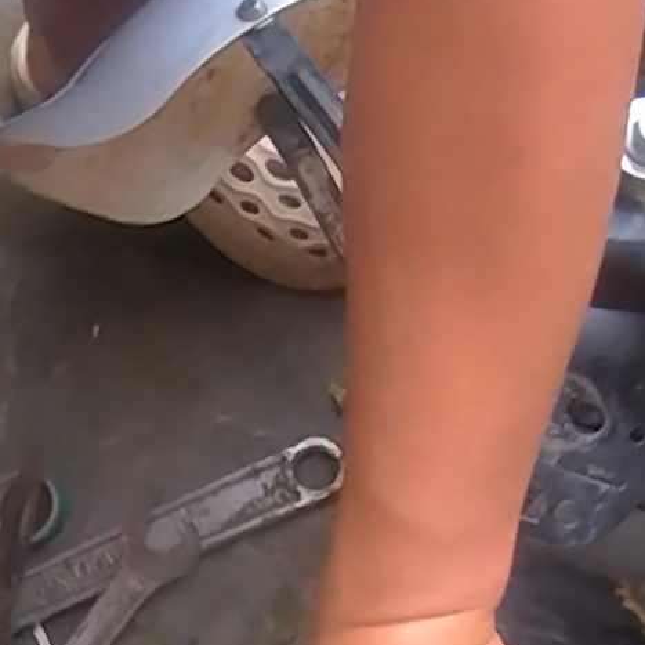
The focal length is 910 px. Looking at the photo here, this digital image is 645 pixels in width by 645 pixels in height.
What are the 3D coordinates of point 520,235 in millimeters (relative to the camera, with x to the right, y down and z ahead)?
(48, -21, 217)

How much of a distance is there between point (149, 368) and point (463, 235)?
40.5cm

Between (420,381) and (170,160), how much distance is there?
0.861 feet

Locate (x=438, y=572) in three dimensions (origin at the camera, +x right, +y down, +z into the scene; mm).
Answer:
(33, 70, 251)

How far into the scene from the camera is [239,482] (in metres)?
0.553

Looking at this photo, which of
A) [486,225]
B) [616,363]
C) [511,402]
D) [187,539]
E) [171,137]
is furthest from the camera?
[187,539]

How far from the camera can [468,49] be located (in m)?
0.198

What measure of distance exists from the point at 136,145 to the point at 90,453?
213 mm

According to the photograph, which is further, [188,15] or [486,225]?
[188,15]

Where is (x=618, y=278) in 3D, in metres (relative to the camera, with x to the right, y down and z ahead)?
(0.087, -0.013, 0.263)

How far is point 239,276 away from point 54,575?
21.5 cm

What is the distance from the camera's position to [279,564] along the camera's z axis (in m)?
0.553

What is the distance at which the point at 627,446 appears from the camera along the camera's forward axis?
0.298 metres

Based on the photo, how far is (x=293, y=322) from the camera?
1.920ft

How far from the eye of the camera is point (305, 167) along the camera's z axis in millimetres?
454

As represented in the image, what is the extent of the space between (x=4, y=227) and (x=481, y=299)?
0.481m

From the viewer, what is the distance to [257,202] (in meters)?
0.554

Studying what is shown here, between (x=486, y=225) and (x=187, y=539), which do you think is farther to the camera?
(x=187, y=539)

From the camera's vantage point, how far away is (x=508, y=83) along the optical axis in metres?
0.199

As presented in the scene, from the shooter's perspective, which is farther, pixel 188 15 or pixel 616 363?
pixel 188 15

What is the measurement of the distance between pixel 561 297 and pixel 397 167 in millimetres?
54

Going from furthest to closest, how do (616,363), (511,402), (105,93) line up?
(105,93) > (616,363) > (511,402)

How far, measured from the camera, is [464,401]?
0.232m
